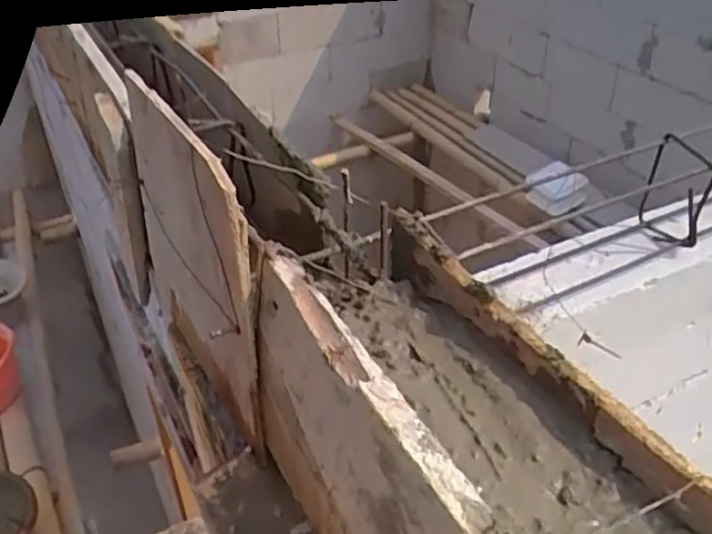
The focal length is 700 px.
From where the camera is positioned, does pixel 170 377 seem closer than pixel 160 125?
No

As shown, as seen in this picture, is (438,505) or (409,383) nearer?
(438,505)

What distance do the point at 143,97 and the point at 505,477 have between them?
1.234 ft

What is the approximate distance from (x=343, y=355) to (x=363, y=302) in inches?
3.03

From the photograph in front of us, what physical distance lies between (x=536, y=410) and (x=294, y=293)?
0.139 m

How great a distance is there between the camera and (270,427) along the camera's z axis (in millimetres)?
455

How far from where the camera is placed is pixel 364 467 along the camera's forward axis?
1.066ft

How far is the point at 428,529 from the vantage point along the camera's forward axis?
0.925ft

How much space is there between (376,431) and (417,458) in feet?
0.089

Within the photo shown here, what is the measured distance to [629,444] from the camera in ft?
1.029

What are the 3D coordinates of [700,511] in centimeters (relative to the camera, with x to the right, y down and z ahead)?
(14.1, 10.0, 28.4)

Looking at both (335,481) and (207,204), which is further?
(207,204)

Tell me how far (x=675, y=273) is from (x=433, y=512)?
0.514 metres

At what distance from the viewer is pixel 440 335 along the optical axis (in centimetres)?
39.2

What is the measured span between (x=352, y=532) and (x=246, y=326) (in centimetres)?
14.1

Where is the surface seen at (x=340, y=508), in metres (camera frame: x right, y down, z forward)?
(-0.008, 0.124, 0.357)

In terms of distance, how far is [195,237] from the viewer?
0.467 meters

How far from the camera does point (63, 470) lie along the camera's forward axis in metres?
1.683

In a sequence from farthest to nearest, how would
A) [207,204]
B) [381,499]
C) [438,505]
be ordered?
[207,204]
[381,499]
[438,505]

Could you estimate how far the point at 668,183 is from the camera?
2.348 feet

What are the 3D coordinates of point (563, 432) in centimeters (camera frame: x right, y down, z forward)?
(10.0, 7.9, 33.3)

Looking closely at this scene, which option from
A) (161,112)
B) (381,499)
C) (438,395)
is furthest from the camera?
(161,112)

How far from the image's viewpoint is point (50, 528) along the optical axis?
1.501 metres
